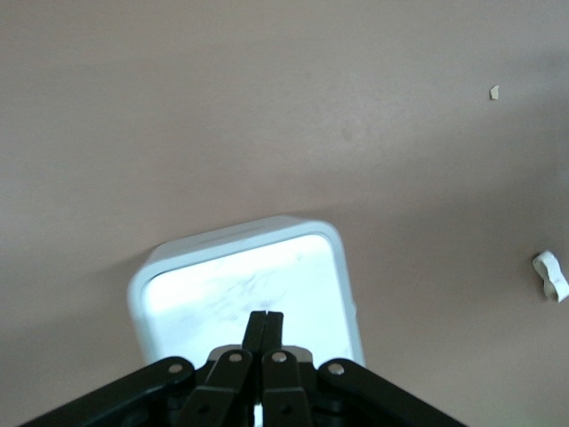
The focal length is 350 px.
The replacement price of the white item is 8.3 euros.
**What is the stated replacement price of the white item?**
8.3 euros

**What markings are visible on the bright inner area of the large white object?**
Faint grey smudges

**Can you tell how far the point at [453, 236] is from the camera?**
Looking through the camera, the point at [453, 236] is about 41.8 cm away.

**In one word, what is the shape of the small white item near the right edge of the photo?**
Twisted

**How much further from the lens than the lid @ [221, 290] is the point at [95, 376]?**
Taking the lid @ [221, 290] as the reference, the point at [95, 376] is farther away by 9.0 cm.

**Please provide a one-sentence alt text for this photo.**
A black gripper is positioned over a white, rounded-corner object on a plain greyish surface, with two small white pieces to the right.

